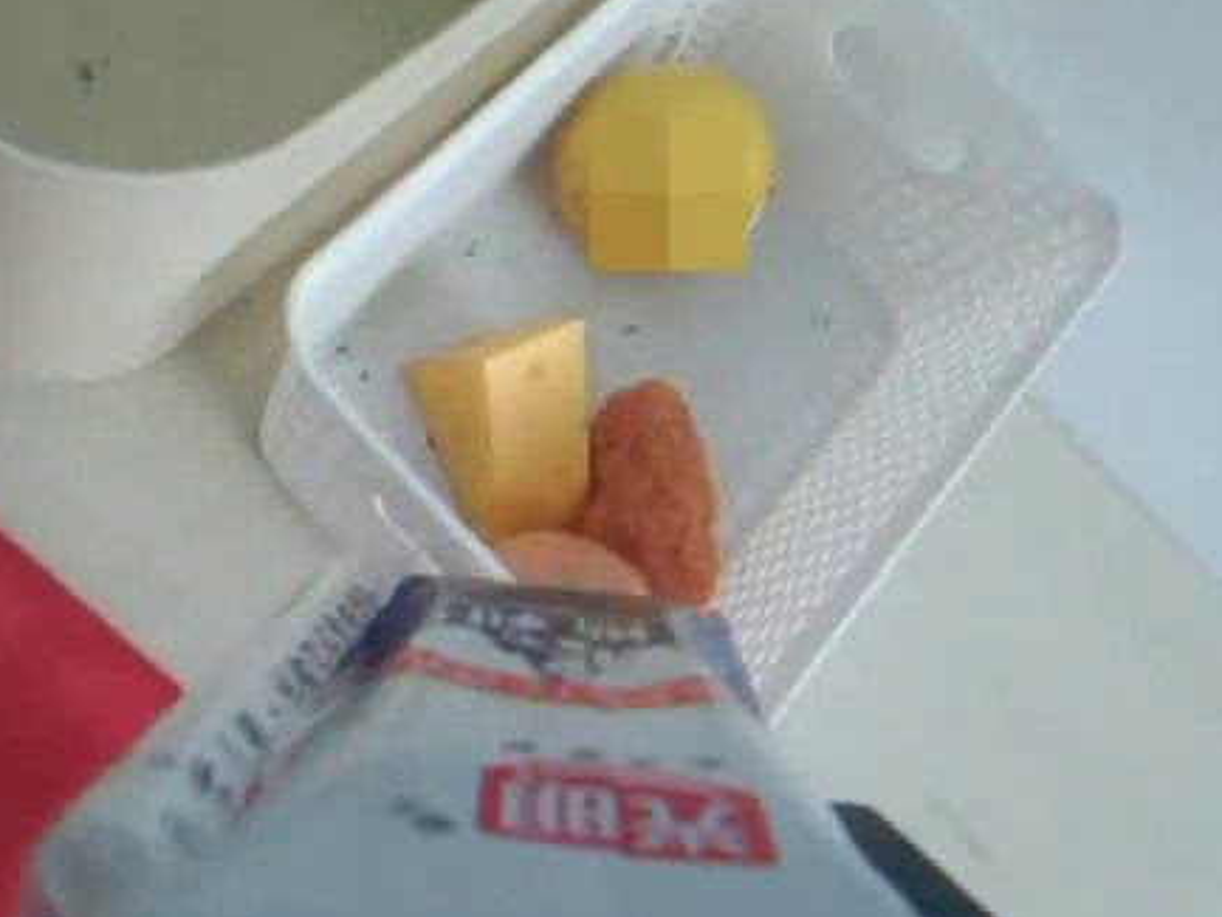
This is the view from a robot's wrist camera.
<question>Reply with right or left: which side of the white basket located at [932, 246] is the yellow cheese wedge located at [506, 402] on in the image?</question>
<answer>left</answer>
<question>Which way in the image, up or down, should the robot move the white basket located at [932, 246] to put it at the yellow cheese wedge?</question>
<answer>down</answer>
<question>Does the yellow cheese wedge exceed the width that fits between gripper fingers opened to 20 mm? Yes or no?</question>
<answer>yes</answer>
